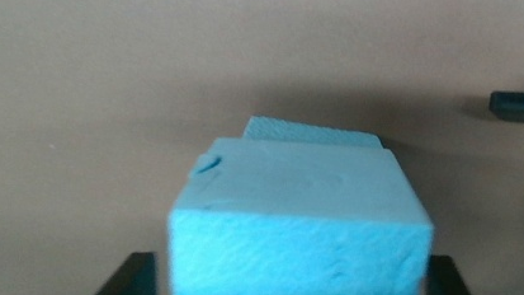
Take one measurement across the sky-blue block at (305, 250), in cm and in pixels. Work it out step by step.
Actual size ≈ 6.1 cm
Opposite edges: (170, 250), (429, 250)
Size in the image = 429 - 170 = 259 px
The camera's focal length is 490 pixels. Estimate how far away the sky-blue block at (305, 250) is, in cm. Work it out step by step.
Depth = focal length · actual size / size in the image = 490 · 6.1 / 259 = 11.5 cm
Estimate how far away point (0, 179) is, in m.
0.227
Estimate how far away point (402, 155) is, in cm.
23.1
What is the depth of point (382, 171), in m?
0.150
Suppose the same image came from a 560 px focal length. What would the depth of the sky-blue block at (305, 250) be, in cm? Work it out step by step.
Depth = focal length · actual size / size in the image = 560 · 6.1 / 259 = 13.2 cm
